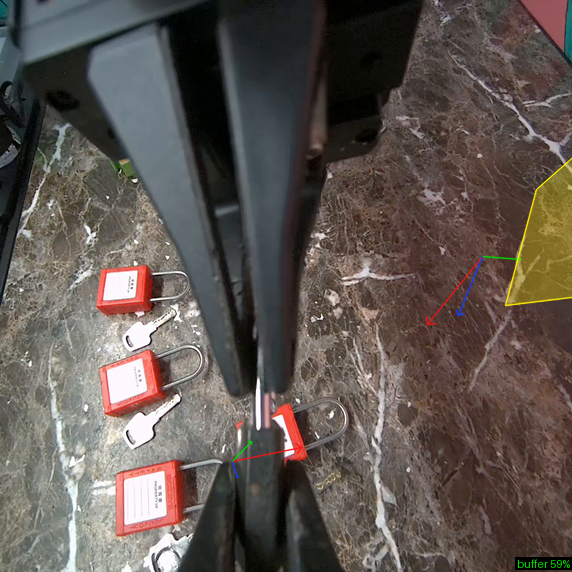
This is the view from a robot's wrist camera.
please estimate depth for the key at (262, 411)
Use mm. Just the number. 79
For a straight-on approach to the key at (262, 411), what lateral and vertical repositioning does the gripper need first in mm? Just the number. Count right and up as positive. (3, 28)
